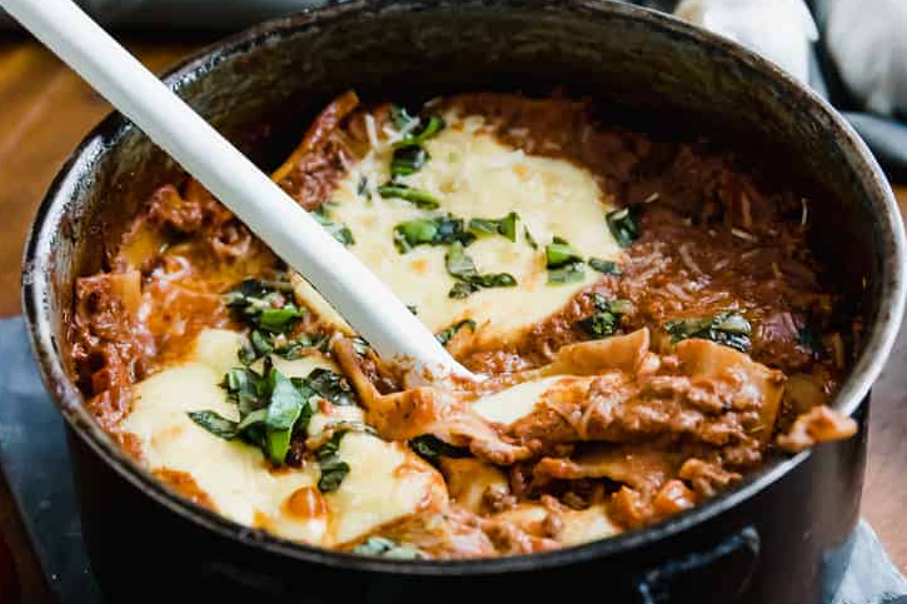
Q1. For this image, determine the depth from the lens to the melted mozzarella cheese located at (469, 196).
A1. ~0.846 m

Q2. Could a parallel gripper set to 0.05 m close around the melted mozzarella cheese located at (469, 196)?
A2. no

